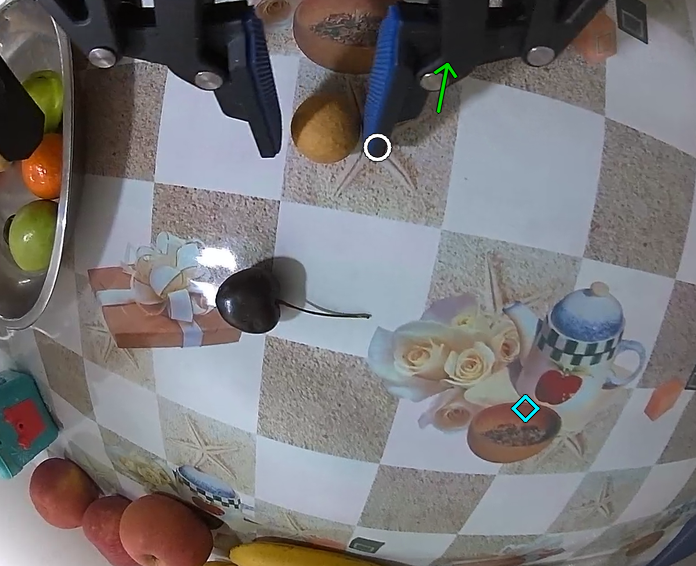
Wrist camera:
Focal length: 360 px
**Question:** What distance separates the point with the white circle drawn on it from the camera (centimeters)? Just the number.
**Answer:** 11.0

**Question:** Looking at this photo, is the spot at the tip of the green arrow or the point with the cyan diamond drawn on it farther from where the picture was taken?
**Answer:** point with the cyan diamond drawn on it

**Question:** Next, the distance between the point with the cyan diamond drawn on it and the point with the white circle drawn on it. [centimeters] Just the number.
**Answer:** 14.1

